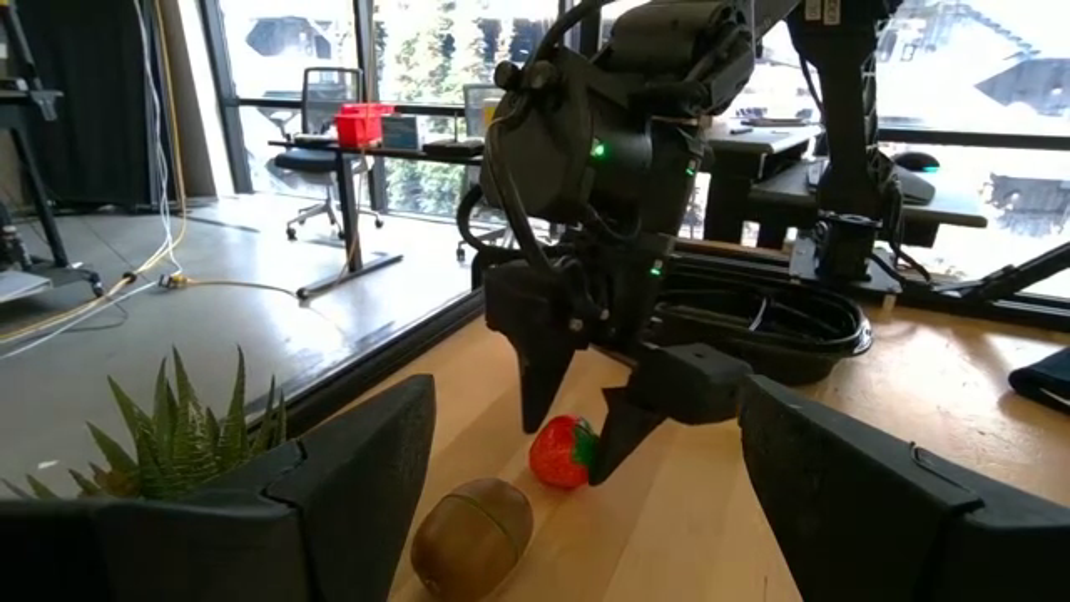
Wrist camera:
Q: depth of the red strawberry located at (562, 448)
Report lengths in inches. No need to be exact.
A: 13 in
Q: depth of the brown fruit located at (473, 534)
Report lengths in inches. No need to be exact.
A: 10 in
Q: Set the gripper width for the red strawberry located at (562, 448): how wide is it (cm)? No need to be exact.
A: 4 cm
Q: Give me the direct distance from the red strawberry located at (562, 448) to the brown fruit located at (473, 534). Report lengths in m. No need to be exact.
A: 0.09 m
